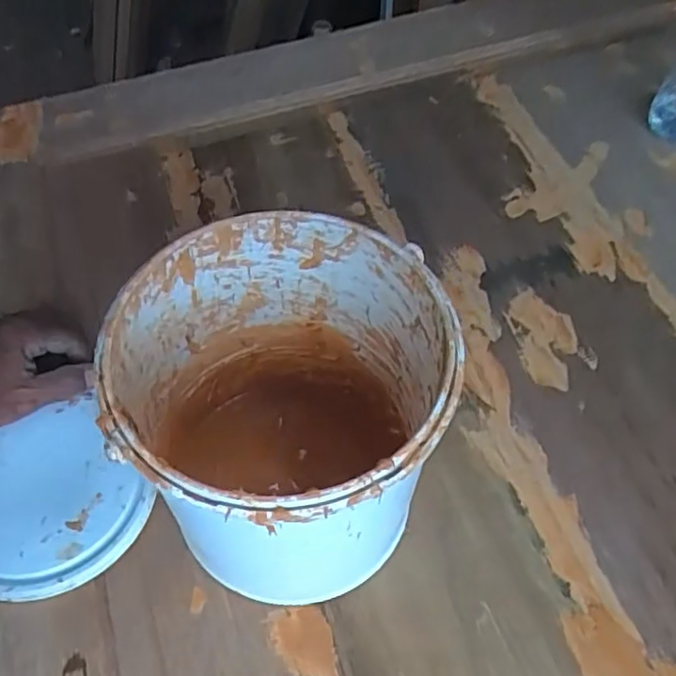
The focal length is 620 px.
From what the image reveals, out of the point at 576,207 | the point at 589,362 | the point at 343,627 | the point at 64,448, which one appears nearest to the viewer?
the point at 343,627

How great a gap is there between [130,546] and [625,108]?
0.786m

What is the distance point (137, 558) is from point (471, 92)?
0.635 m

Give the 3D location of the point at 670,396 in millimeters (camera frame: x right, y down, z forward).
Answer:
(264, 48, 520)

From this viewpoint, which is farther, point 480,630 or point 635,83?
point 635,83

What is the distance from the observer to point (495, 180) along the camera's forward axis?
666 millimetres

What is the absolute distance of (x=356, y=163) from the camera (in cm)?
68.8

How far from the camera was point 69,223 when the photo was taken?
2.202ft

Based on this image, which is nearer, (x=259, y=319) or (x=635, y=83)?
(x=259, y=319)

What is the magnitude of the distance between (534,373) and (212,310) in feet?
0.930

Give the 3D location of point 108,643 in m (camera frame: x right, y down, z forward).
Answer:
(-0.154, 0.206, 0.392)

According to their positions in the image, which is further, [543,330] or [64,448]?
[543,330]

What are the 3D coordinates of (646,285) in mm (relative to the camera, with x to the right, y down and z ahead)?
(274, -45, 592)

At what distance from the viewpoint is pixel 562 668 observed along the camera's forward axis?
0.402 m

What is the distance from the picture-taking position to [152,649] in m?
0.393

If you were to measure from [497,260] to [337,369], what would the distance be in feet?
0.690

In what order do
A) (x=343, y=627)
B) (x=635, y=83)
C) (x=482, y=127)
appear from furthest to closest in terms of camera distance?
(x=635, y=83) → (x=482, y=127) → (x=343, y=627)

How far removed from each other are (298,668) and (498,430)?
238 mm

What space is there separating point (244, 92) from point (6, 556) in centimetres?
64.4

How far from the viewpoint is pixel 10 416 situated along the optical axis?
1.503 feet

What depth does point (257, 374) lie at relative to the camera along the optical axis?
484 mm

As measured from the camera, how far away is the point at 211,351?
432 millimetres

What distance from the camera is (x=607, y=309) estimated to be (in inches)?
22.55
